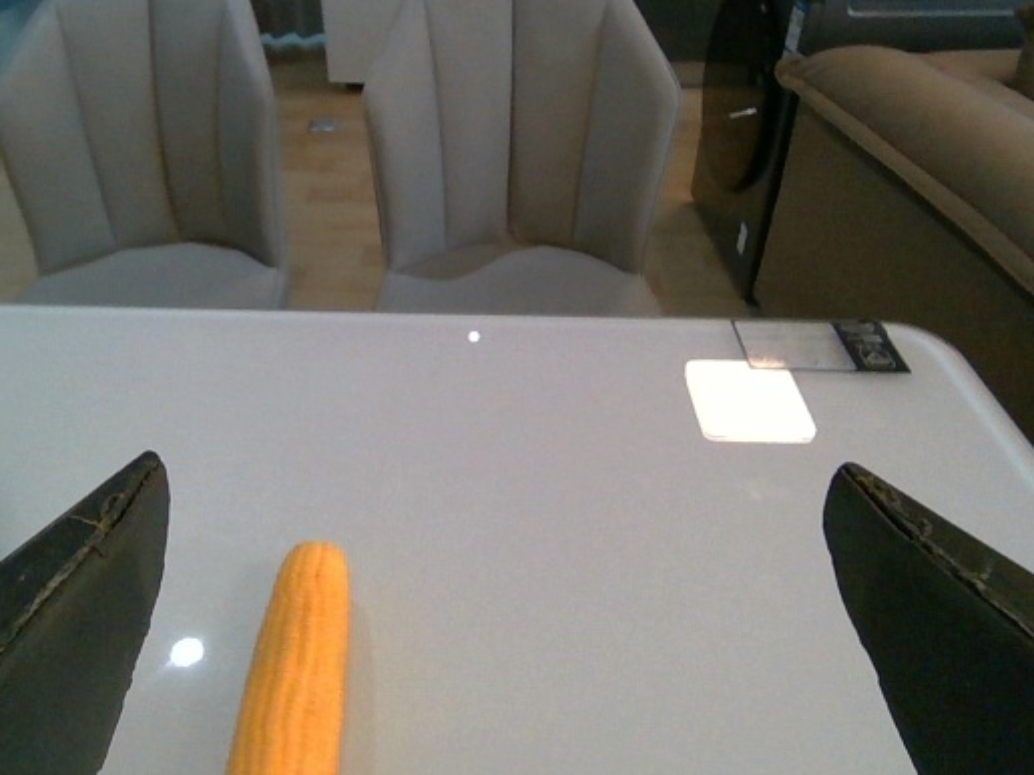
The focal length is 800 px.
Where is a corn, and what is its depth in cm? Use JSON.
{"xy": [294, 695], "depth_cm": 37.2}
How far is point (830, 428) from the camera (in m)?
0.615
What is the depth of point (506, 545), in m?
0.519
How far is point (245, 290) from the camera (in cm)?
127.8
